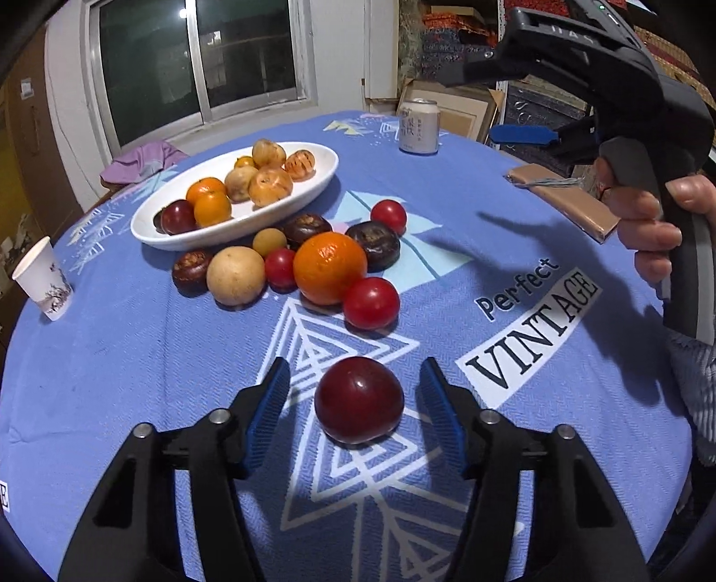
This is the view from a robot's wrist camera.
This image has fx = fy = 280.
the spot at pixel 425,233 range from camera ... 23 centimeters
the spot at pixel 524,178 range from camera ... 30 centimeters
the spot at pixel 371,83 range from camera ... 123 centimeters
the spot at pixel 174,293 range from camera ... 20 centimeters
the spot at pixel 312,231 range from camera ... 21 centimeters
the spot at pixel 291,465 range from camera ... 11 centimeters
